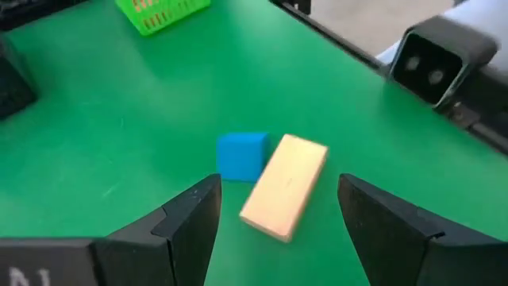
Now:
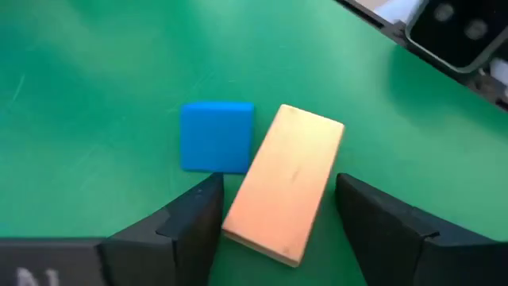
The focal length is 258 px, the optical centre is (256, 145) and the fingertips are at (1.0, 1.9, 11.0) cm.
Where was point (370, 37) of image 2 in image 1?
[367, 77]
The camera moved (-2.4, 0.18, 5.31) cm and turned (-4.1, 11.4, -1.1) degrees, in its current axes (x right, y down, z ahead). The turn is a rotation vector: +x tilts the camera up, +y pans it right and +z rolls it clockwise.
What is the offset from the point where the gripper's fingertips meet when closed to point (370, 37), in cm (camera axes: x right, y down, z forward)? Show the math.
Match in image 1: (367, 77)
Lens distortion: small
Without the rotation = (367, 77) rotated by (4.1, -11.4, 1.1) degrees = (313, 63)
Disparity in x = 313 - 370 = -57 px
Pixels from centre = 313 - 256 = 57 px
Depth = (focal length × move right - pixels from centre × move ahead) / disparity = (258 × (-2.4) - 57 × 5.31) / (-57) = (-619.2 - 302.67) / (-57) = -921.87 / (-57) = 16.2 cm
Right of the camera = (x - centre x) × depth / focal length = (370 - 256) × 16.2 / 258 = 7.2 cm
Down from the camera = (y - centre y) × depth / focal length = (37 - 145) × 16.2 / 258 = -6.8 cm
From the fingertips = (right, down, depth) - fingertips = (7.2, -6.8, 16.2) - (1.0, 1.9, 11.0) = (6.2, -8.7, 5.2) cm
Between the fingers? no
